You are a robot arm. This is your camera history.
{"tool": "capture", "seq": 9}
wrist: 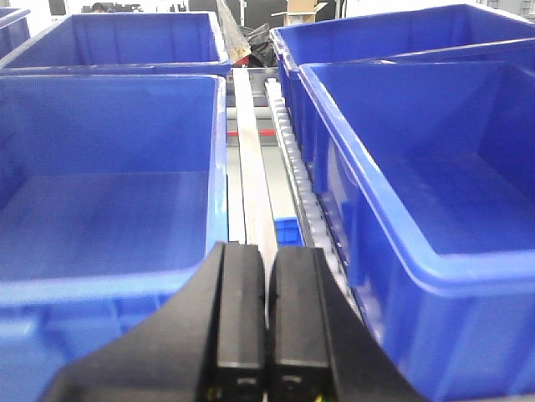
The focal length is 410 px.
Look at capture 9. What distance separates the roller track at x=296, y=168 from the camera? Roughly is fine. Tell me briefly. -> It's roughly 729 millimetres from the lens.
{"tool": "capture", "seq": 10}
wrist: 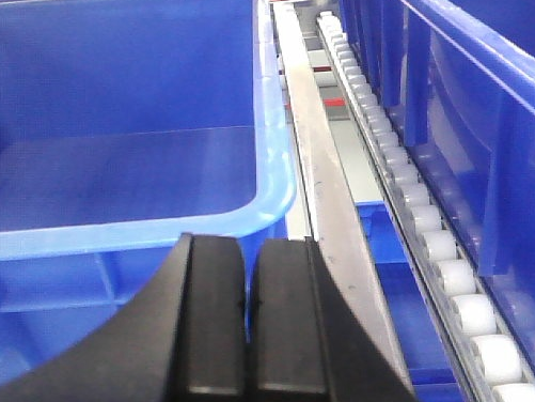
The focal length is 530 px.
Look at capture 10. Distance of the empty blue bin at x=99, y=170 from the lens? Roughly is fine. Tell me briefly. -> 544 millimetres from the camera.
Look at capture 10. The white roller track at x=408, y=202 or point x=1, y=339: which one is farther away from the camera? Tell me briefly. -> The white roller track at x=408, y=202 is further away.
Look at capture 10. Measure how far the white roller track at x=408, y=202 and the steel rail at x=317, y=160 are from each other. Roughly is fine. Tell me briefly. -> Close to 90 millimetres.
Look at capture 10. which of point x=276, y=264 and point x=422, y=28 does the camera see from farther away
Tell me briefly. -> Looks like point x=422, y=28.
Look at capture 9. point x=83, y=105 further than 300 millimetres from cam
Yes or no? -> Yes.
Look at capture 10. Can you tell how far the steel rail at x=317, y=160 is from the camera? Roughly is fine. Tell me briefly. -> I'd say 502 millimetres.
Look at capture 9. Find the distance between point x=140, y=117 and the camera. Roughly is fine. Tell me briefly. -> 618 millimetres, roughly.
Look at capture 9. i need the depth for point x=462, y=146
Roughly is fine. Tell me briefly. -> It's 725 millimetres away.
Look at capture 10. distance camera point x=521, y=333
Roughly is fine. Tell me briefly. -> It's 346 millimetres away.
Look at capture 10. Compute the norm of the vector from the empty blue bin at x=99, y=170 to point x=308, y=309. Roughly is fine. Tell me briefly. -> roughly 488 millimetres
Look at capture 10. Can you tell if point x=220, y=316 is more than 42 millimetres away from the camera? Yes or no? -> Yes.
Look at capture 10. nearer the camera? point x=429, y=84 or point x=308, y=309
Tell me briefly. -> It looks like point x=308, y=309 is nearer.
